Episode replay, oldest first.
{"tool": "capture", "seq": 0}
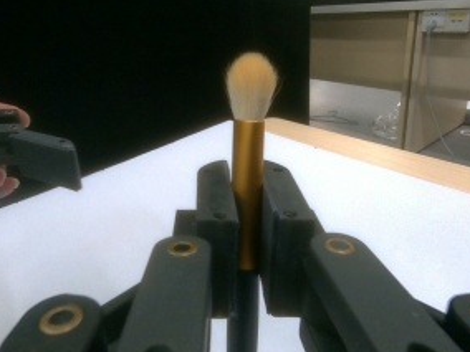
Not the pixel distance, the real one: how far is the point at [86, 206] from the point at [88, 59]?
828mm.
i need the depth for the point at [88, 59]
1098mm.
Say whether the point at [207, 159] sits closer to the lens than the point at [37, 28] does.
Yes.
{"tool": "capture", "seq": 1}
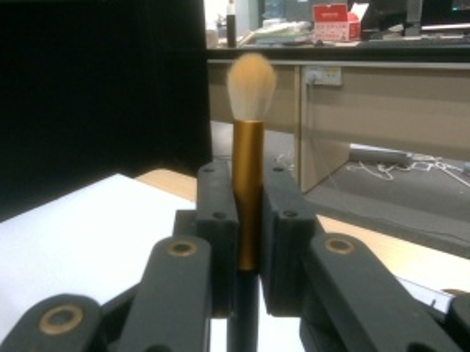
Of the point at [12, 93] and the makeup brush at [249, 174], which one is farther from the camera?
The point at [12, 93].
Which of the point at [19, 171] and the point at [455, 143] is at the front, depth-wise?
The point at [19, 171].
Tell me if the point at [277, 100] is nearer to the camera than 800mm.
No.
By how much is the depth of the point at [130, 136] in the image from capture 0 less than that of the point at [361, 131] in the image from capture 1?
289mm.
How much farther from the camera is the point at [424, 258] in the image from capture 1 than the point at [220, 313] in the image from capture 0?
328mm.
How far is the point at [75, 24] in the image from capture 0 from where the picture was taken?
1044mm.
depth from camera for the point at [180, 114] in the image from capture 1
1488mm.
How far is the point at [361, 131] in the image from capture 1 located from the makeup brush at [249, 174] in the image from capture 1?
1569mm.
